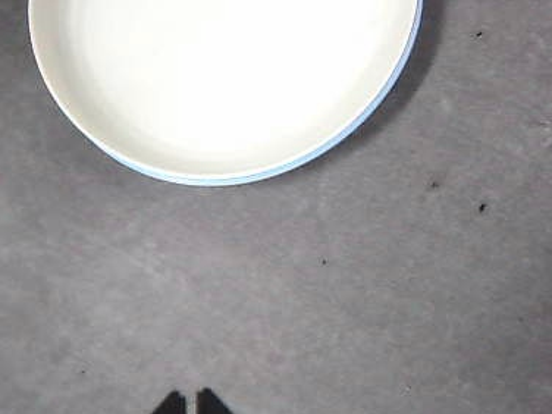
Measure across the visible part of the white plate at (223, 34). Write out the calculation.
Actual size ~ 20.3 cm
Opposite edges: (33, 44), (413, 44)
Apparent size = 413 - 33 = 380 px
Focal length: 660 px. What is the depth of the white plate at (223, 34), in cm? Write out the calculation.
Depth = focal length * actual size / apparent size = 660 * 20.3 / 380 = 35.3 cm
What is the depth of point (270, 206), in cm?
34.4
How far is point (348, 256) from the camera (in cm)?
32.8
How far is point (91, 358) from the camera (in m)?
0.349
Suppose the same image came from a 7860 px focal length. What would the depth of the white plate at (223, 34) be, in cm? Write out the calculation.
Depth = focal length * actual size / apparent size = 7860 * 20.3 / 380 = 419.9 cm
